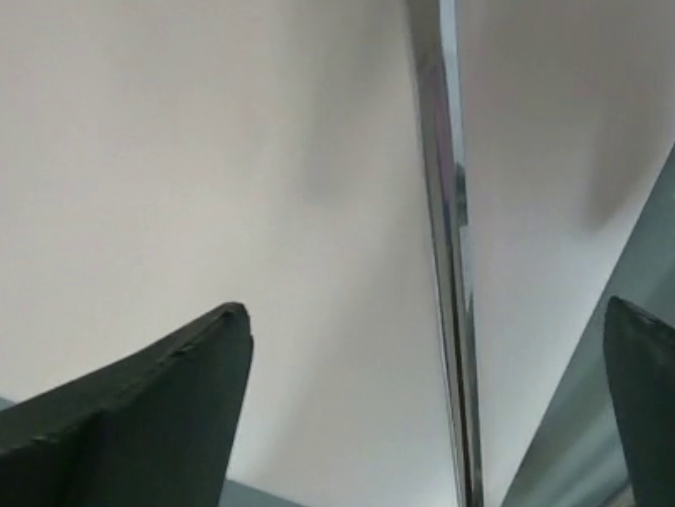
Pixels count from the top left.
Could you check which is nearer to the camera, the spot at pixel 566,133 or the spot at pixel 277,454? the spot at pixel 566,133
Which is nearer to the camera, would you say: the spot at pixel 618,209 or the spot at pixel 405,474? the spot at pixel 618,209
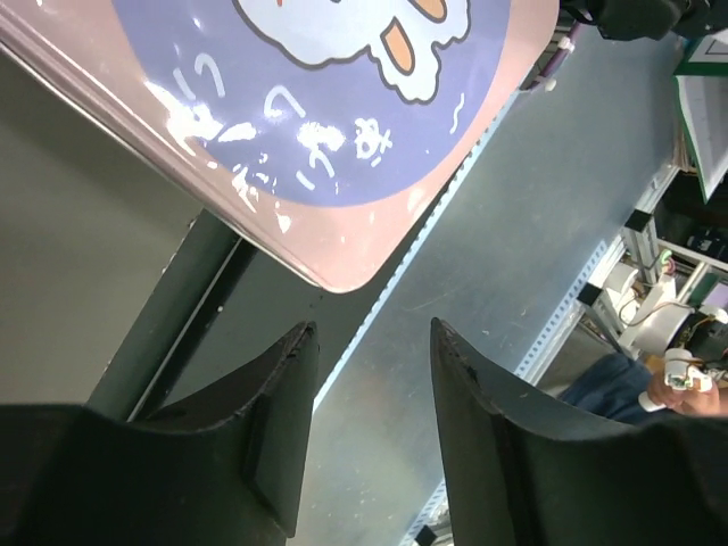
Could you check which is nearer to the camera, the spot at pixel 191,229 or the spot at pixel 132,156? the spot at pixel 132,156
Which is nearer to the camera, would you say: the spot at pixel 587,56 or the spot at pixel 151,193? the spot at pixel 151,193
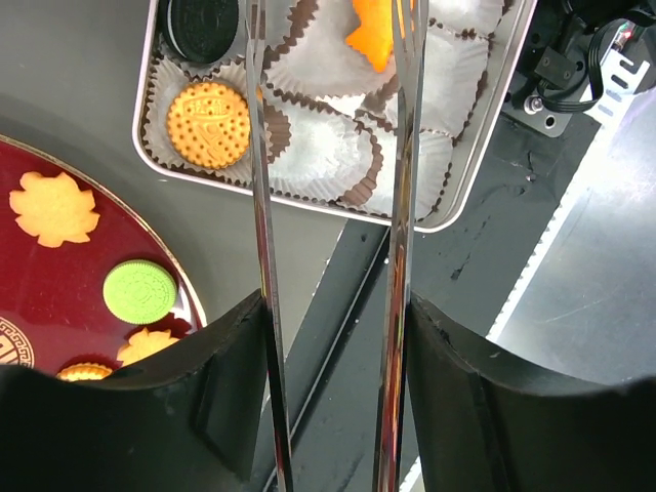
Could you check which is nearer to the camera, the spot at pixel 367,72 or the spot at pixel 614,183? the spot at pixel 367,72
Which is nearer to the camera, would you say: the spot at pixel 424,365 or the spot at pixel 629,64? the spot at pixel 424,365
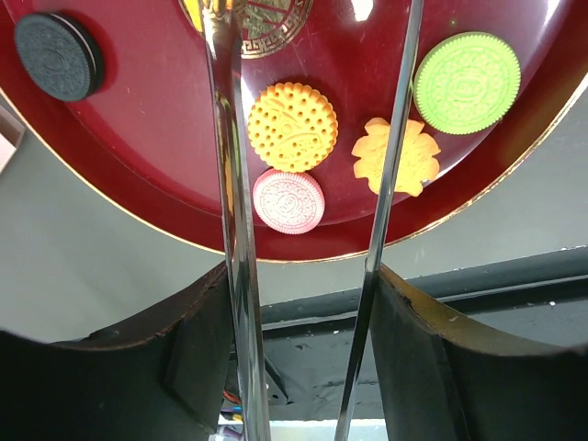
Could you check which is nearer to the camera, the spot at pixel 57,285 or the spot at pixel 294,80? the spot at pixel 294,80
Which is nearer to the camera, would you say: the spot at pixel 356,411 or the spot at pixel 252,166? the spot at pixel 252,166
